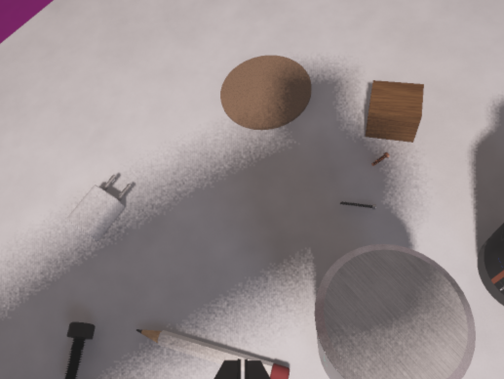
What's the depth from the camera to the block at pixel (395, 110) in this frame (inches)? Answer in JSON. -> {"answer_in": 13.0}
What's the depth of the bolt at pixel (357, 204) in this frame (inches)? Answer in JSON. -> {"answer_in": 13.1}
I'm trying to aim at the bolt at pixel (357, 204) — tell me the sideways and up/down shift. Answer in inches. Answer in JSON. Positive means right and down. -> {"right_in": 3.6, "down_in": -1.0}
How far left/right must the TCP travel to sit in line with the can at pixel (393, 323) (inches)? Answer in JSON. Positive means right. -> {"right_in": 2.5}
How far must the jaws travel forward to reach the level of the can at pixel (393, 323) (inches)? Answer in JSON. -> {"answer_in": 2.6}
